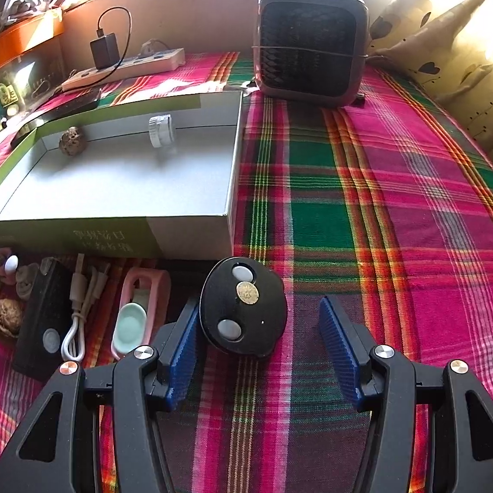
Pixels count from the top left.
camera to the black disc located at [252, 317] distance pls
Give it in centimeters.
About 10.4 cm
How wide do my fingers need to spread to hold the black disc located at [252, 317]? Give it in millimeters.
About 37 mm
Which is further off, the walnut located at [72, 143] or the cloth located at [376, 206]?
The walnut
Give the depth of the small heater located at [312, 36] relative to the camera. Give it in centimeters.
About 20.0 cm
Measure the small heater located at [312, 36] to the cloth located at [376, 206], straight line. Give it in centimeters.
About 17.5 cm
